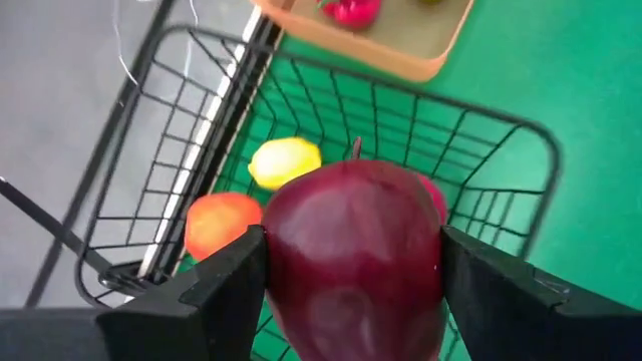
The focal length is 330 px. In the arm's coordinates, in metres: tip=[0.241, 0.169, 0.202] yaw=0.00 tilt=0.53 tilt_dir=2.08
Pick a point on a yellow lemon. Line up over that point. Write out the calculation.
Yellow lemon: at (286, 156)
Going straight down, the gripper lands at: (353, 240)
Gap right in the picture ~ -0.090 m
Gap up in the picture ~ 0.062 m
Picture right, in the arm's axes = (cos(yaw), sin(yaw)) = (cos(0.00), sin(0.00)) = (1.000, 0.000)
Picture up, in the arm's axes = (-sin(yaw), cos(yaw)) = (0.000, 1.000)
Move = gap right * picture right + gap up * picture up = -0.090 * (1.000, 0.000) + 0.062 * (0.000, 1.000) = (-0.090, 0.062) m
New position = tip + move = (0.241, 0.169) + (-0.090, 0.062) = (0.151, 0.231) m
Distance to move = sqrt((-0.090)**2 + 0.062**2) = 0.109 m
Lined up already (within 0.02 m)? 0.109 >= 0.02, so no
